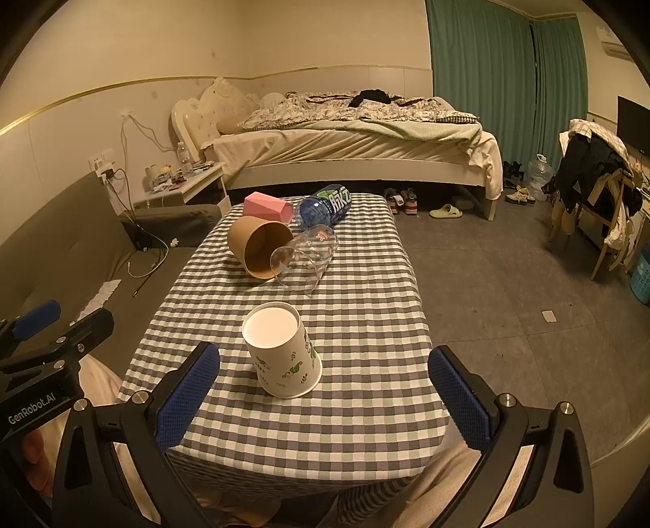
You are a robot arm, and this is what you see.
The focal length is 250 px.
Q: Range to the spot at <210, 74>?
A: 151.9 centimeters
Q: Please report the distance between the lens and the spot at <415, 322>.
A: 29.5 centimeters
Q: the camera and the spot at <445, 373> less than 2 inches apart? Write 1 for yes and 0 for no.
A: 0
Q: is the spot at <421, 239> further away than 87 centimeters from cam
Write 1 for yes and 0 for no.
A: 1
